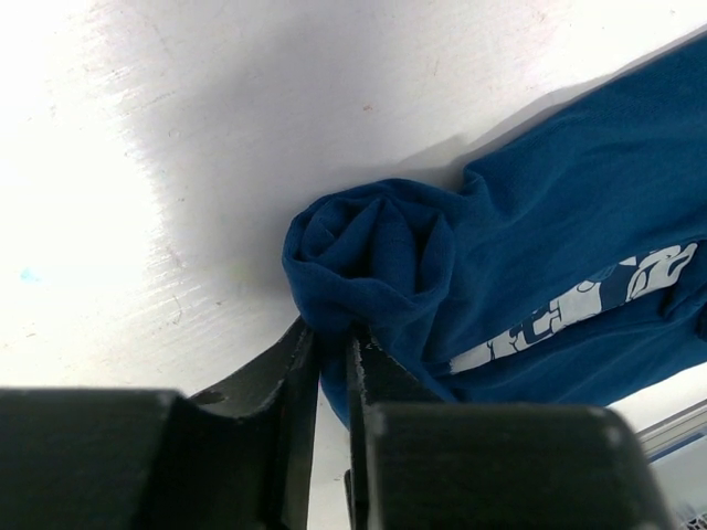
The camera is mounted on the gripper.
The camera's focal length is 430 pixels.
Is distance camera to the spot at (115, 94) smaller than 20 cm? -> Yes.
